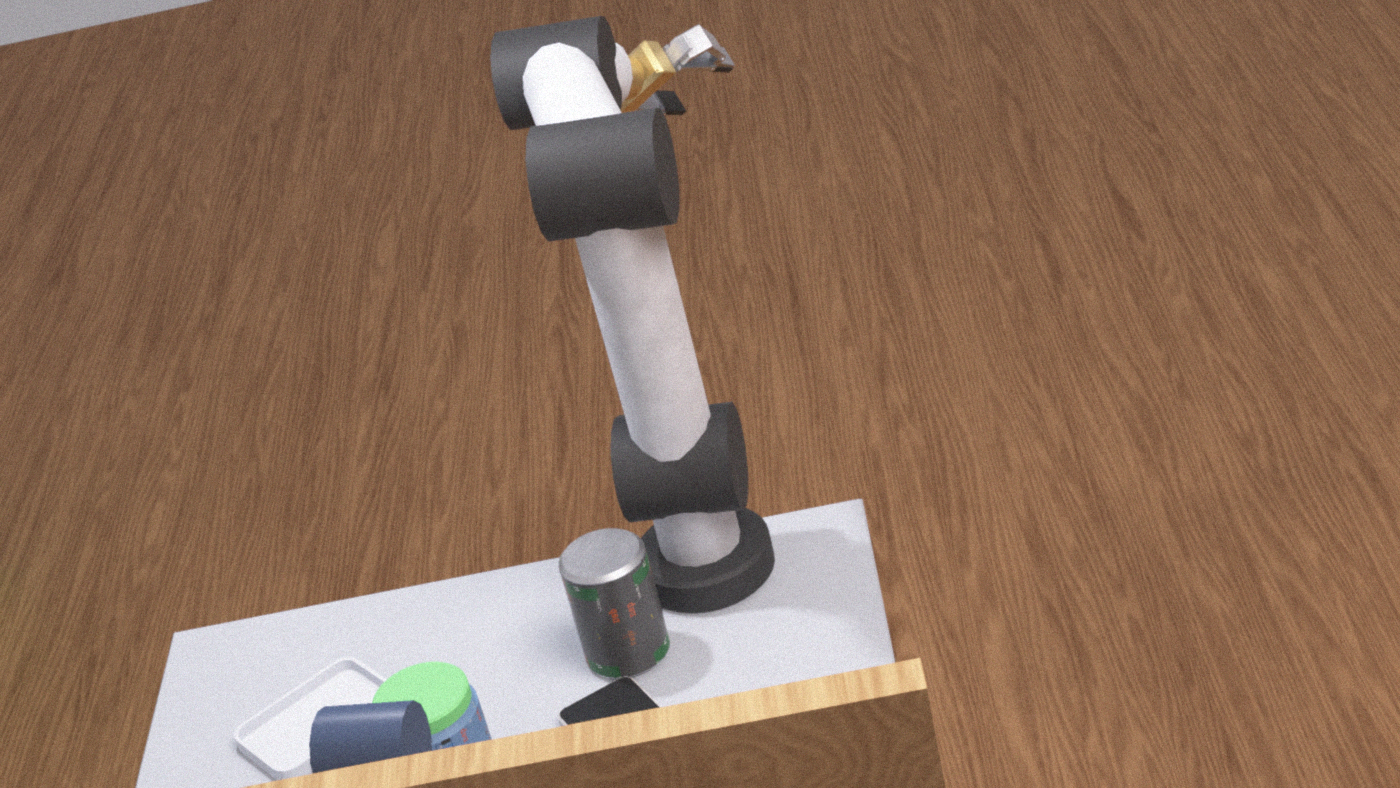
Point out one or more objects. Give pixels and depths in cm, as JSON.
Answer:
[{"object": "tray", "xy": [294, 715], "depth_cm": 189.4}]

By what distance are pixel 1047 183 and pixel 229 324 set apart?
163.2 centimetres

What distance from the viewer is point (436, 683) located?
1.727m

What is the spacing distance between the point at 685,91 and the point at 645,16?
0.488m

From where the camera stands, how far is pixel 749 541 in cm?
191.9

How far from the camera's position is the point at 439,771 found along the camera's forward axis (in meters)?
0.921

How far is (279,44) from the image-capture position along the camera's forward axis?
5.608 metres

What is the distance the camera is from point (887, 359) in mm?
3752

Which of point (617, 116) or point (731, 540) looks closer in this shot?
point (617, 116)

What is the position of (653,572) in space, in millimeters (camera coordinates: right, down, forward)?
(-41, 156, 1909)

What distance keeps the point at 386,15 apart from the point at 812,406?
2408mm

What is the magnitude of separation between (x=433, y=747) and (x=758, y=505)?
5.891 feet

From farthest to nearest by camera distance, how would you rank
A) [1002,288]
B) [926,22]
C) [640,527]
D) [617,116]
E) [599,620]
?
1. [926,22]
2. [1002,288]
3. [640,527]
4. [599,620]
5. [617,116]

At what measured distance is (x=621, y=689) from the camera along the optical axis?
5.991 feet

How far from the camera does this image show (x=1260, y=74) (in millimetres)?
4364

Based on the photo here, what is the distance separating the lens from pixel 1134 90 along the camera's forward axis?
14.490 ft

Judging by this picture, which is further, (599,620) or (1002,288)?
(1002,288)

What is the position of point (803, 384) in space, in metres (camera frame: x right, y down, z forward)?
(0.177, -0.016, 3.739)
